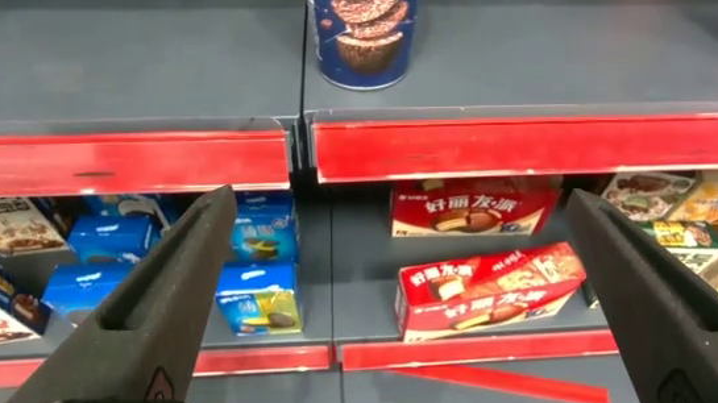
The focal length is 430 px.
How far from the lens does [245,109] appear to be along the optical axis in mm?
301

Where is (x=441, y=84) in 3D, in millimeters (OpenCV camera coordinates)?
(60, -85, 314)

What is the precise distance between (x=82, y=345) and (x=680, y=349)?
0.10m

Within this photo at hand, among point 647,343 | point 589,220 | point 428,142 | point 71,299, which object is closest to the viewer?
point 647,343

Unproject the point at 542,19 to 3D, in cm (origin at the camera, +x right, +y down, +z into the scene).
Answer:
(15.4, -15.4, 36.1)

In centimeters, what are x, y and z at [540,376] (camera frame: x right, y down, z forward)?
(38.7, 37.2, 89.1)

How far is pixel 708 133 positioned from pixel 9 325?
2.557ft

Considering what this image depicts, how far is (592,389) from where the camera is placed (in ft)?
2.86

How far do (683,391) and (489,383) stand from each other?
0.91 meters

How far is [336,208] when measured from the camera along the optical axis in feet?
2.44

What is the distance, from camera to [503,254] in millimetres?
566

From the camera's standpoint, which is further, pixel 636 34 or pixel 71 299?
pixel 71 299

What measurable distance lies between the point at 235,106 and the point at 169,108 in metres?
0.04

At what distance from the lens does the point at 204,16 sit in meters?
0.37

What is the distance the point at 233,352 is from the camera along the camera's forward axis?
59.4 cm

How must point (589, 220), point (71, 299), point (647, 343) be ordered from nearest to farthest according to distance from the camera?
point (647, 343) < point (589, 220) < point (71, 299)

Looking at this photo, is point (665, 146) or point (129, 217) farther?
point (129, 217)

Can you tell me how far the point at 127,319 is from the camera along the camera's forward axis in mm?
81

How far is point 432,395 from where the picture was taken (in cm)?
87.6

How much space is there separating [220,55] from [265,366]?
0.44 meters

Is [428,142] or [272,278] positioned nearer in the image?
[428,142]

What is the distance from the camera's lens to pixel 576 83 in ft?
1.02

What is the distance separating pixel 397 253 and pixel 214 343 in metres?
0.30
